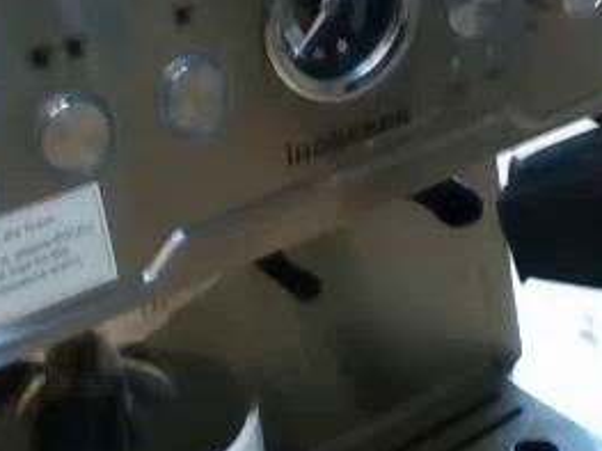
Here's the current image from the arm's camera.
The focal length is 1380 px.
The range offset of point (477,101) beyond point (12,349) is 6 cm.
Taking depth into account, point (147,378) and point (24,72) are 14 cm apart.
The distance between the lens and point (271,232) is 35 cm.
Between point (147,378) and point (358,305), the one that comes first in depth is point (147,378).
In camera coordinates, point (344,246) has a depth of 51 cm.
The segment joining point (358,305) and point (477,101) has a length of 16 cm.
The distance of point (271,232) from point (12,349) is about 7 cm.
